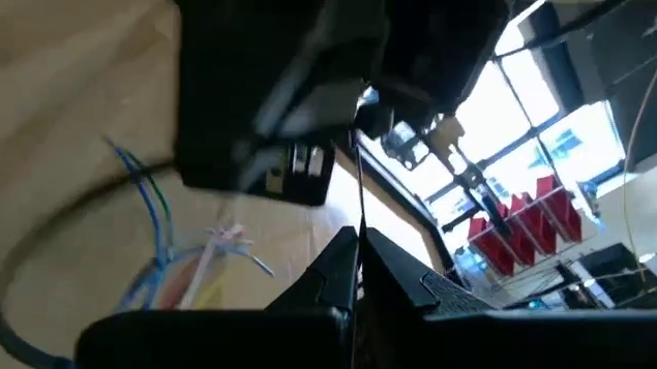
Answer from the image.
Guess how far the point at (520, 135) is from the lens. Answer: 339.2 centimeters
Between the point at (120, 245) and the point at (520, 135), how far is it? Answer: 387.0 centimeters
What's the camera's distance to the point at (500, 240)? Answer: 352.3 centimeters
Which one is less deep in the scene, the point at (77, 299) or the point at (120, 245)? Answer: the point at (77, 299)
